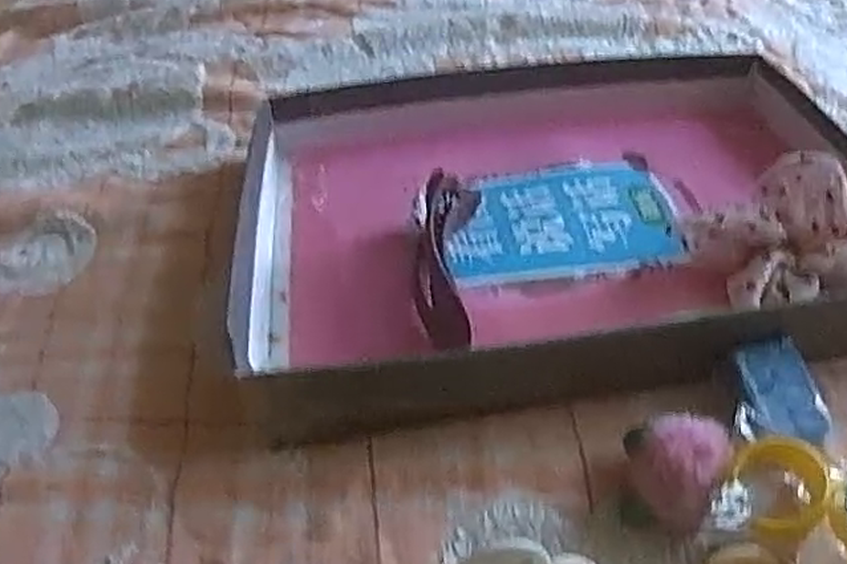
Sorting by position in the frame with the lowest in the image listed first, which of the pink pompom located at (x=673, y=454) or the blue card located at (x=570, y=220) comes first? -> The pink pompom.
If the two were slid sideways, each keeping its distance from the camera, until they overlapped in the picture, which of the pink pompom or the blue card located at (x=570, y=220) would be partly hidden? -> The blue card.
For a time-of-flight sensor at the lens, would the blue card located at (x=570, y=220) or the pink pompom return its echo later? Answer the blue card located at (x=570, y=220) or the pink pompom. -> The blue card.
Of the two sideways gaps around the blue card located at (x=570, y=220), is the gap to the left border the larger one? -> Yes.
